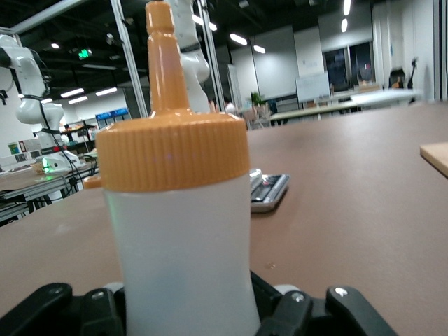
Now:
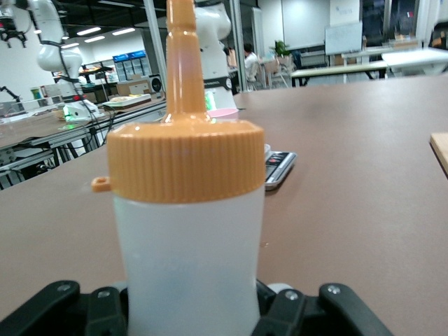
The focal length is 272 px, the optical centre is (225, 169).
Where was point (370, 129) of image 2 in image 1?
[358, 150]
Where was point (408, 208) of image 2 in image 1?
[421, 211]
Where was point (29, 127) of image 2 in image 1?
[4, 183]
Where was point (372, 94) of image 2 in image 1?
[351, 124]
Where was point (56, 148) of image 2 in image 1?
[32, 201]
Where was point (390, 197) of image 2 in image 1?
[397, 203]
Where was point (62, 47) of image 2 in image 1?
[43, 102]
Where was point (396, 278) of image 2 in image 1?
[436, 282]
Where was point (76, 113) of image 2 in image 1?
[55, 164]
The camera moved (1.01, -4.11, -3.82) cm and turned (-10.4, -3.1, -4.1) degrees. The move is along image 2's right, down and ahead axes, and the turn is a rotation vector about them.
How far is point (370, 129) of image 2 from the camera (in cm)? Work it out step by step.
Same point in image 1: (358, 150)
Lens distortion: small
With the camera's turn undone = (358, 150) rotated by (10.4, 3.1, 4.1) degrees = (384, 109)
Parallax in y = 109 - 129 = -20 px
Pixels from centre = 109 - 169 = -60 px
Depth = (focal length * move down - pixels from centre * move ahead) / parallax = (272 * (-4.11) - (-60) * (-3.82)) / (-20) = (-1117.92 - 229.2) / (-20) = -1347.12 / (-20) = 67.4 cm
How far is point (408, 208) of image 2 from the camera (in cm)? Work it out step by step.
Same point in image 1: (421, 211)
Lens distortion: small
With the camera's turn undone = (421, 211) rotated by (10.4, 3.1, 4.1) degrees = (439, 177)
Parallax in x = 439 - 408 = 31 px
Pixels from centre = 439 - 225 = 214 px
Depth = (focal length * move right - pixels from centre * move ahead) / parallax = (272 * 1.01 - 214 * (-3.82)) / 31 = (274.72 - (-817.48)) / 31 = 1092.2 / 31 = 35.2 cm
